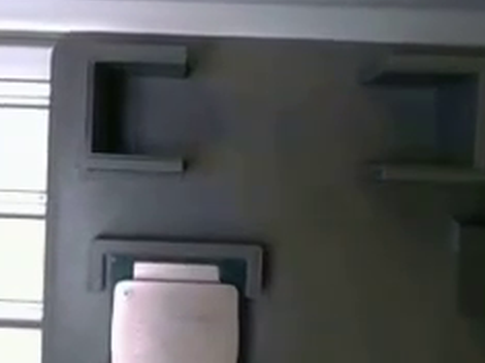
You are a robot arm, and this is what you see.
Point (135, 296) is 1.9 cm above the tabletop.
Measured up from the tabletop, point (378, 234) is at 0.0 cm.
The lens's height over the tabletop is 28.9 cm.
